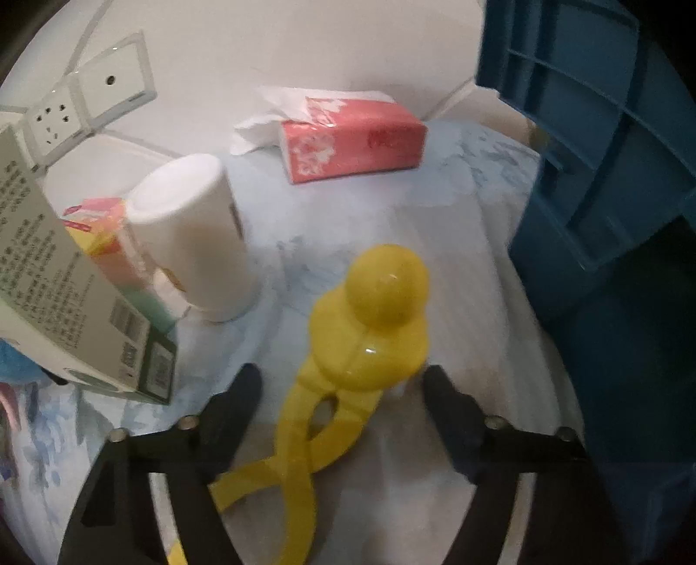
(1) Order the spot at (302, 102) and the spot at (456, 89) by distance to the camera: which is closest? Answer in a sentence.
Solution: Depth-wise, of the spot at (302, 102) and the spot at (456, 89), the nearer is the spot at (302, 102).
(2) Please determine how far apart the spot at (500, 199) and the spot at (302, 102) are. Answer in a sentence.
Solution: In the real scene, the spot at (500, 199) and the spot at (302, 102) are separated by 19 centimetres, point to point.
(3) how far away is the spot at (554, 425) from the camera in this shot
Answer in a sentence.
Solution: The estimated depth of the spot at (554, 425) from the camera is 10 centimetres.
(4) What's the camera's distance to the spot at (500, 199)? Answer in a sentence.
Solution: Along the camera's viewing axis, the spot at (500, 199) is 20 centimetres out.
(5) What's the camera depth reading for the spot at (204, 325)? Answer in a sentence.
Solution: The distance from the camera to the spot at (204, 325) is 13 centimetres.
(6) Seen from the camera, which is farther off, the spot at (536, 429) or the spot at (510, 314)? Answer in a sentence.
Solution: Seen from the camera, of the spot at (536, 429) and the spot at (510, 314) the further one is the spot at (510, 314).
